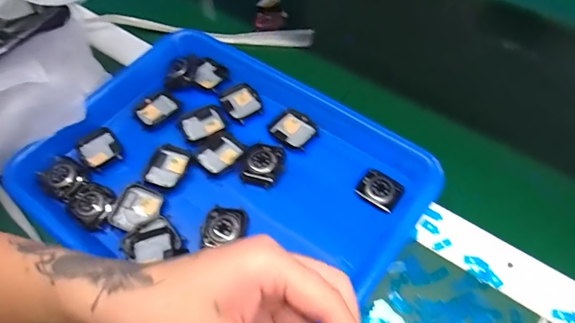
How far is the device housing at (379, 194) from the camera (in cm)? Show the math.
Endpoints: (360, 179), (397, 203)
Real size ≈ 3.9 cm
Size in the image = √((397 − 360)² + (203 − 179)²) = 44 px
Focal length ≈ 380 px
Distance from the camera = focal length × real size / size in the image = 380 × 3.9 / 44 = 33.7 cm
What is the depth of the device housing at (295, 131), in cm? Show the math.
Endpoints: (278, 116), (308, 141)
Real size ≈ 3.9 cm
Size in the image = √((308 − 278)² + (141 − 116)²) = 39 px
Distance from the camera = focal length × real size / size in the image = 380 × 3.9 / 39 = 38.0 cm
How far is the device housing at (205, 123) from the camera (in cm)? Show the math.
Endpoints: (182, 133), (221, 115)
Real size ≈ 4.4 cm
Size in the image = √((221 − 182)² + (133 − 115)²) = 43 px
Distance from the camera = focal length × real size / size in the image = 380 × 4.4 / 43 = 38.9 cm
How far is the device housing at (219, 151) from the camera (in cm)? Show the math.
Endpoints: (233, 137), (204, 169)
Real size ≈ 4.2 cm
Size in the image = √((233 − 204)² + (169 − 137)²) = 43 px
Distance from the camera = focal length × real size / size in the image = 380 × 4.2 / 43 = 37.1 cm
